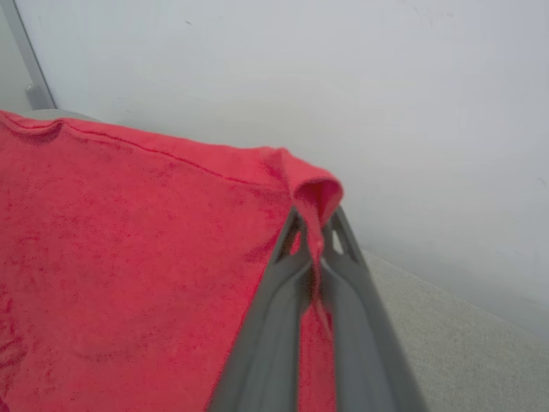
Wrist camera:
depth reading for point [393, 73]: 446 millimetres
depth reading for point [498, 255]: 503 millimetres
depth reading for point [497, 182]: 442 millimetres
